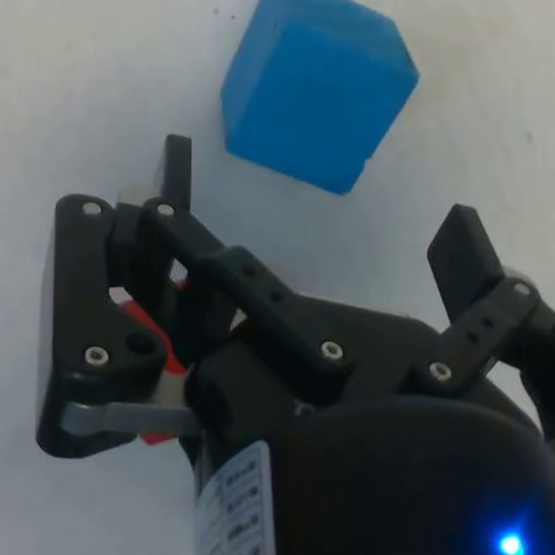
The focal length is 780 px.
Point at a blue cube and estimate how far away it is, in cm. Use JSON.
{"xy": [317, 86], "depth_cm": 25.3}
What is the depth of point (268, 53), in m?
0.248
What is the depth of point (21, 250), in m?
0.357
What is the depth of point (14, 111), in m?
0.314
